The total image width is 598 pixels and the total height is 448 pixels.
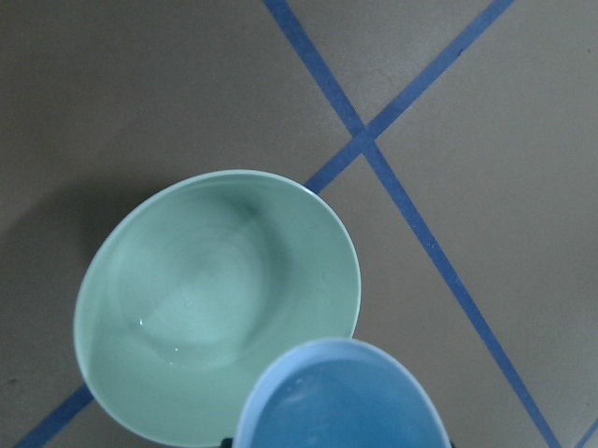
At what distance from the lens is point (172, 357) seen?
20.9cm

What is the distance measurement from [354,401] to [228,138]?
12.8cm

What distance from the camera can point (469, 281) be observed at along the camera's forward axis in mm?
297

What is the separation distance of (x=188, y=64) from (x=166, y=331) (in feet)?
0.407

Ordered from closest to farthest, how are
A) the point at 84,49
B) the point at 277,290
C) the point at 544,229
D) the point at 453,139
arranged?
the point at 84,49
the point at 277,290
the point at 453,139
the point at 544,229

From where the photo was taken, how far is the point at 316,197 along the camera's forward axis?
0.178m

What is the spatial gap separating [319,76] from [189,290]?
12.5cm

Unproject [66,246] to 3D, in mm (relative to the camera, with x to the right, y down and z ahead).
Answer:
(-99, 10, 183)

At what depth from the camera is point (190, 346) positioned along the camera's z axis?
21.3cm

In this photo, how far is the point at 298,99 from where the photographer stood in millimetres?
216

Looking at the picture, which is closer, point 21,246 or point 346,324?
point 21,246

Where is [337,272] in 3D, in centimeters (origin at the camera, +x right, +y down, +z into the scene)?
(1.8, 2.4, 20.5)

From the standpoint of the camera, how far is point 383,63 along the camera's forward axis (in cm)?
23.3

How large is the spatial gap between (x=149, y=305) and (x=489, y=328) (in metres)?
0.241

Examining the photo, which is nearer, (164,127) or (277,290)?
(164,127)

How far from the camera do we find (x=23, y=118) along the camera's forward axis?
168 mm

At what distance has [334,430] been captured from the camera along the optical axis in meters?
0.169

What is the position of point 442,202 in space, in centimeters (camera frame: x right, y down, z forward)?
(9.0, -1.3, 27.1)

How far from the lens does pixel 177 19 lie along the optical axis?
185 mm

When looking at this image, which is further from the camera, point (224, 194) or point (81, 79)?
point (224, 194)

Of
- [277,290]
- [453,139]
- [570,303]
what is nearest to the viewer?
[277,290]

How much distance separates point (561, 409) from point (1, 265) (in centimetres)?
43.4

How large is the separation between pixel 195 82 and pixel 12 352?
14.1 centimetres
